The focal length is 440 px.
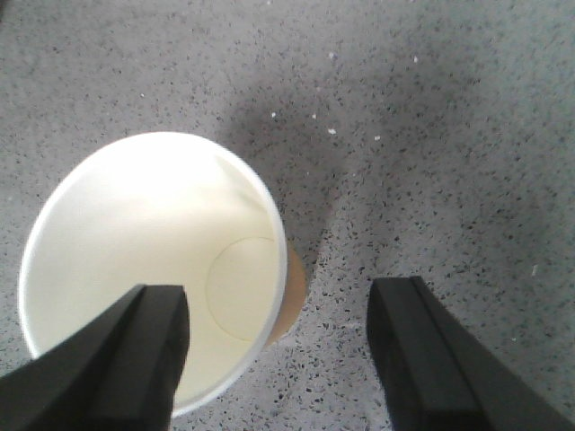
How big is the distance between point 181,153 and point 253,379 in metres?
0.15

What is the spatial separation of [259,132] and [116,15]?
0.523 feet

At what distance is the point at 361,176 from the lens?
26.6cm

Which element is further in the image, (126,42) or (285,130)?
(126,42)

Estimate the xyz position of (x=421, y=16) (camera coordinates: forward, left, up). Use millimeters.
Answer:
(284, -91, 115)

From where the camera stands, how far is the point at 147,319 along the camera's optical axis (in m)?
0.09

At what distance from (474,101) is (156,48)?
0.22 metres

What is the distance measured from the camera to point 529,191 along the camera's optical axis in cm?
24.1

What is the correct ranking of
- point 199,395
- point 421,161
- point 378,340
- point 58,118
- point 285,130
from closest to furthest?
1. point 378,340
2. point 199,395
3. point 421,161
4. point 285,130
5. point 58,118

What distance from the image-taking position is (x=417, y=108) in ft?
0.88

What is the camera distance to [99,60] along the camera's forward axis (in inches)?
13.23

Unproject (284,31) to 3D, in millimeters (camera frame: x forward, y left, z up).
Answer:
(307, -4, 114)

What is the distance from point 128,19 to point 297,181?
192 mm

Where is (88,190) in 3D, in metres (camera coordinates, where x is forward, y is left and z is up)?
(0.164, 0.070, 0.002)

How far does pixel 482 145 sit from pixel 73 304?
22.1 cm

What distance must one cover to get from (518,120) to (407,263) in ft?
0.34

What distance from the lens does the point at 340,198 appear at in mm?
265

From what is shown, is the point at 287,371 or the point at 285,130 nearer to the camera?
the point at 287,371

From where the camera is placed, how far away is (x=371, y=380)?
236 millimetres

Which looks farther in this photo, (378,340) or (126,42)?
(126,42)

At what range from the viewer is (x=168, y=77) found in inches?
12.49

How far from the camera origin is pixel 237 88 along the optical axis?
302 millimetres

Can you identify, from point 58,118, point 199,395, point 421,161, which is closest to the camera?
point 199,395
